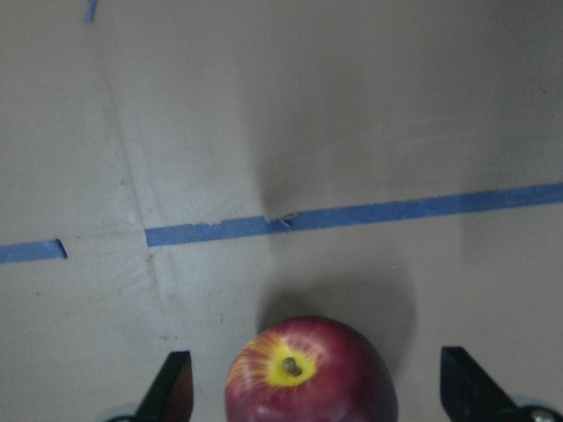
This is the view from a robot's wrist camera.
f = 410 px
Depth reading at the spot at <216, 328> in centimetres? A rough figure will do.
about 22 cm
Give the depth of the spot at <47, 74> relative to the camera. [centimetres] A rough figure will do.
about 18 cm
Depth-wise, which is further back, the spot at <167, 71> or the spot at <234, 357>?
the spot at <234, 357>
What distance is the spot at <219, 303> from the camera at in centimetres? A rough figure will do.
about 21 cm
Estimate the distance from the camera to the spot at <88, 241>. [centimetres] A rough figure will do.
about 20 cm
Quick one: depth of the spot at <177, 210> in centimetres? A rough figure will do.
about 20 cm
